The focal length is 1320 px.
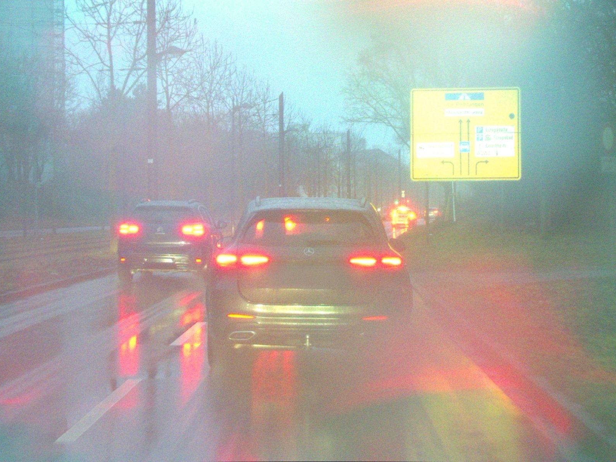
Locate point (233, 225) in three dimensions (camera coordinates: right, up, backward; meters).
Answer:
(-0.62, 0.04, -11.09)

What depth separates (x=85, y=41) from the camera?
34145 mm

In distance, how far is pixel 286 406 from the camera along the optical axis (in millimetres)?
10978

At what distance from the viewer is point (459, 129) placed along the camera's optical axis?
42.2 meters

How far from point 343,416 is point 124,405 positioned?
1.85 meters

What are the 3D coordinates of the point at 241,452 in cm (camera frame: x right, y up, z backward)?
(-55, -183, -1096)

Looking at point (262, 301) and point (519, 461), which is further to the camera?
point (519, 461)

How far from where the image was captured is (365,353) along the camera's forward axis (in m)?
10.9

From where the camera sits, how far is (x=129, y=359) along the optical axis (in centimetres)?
1090

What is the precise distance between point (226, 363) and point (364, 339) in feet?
3.83

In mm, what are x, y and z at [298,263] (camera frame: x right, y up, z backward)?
(-83, -266, -11039)

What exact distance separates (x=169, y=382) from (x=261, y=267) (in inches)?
48.2

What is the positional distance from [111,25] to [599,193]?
53.1ft

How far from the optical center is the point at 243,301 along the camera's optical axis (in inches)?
432

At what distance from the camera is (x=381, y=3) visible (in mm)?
41914

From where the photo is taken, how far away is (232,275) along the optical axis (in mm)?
11052

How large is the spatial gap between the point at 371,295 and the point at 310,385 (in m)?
0.90

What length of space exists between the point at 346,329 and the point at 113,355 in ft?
6.33

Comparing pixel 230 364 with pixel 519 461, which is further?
pixel 519 461

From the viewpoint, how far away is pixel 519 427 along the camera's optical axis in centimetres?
4181

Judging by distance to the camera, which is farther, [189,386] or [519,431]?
[519,431]
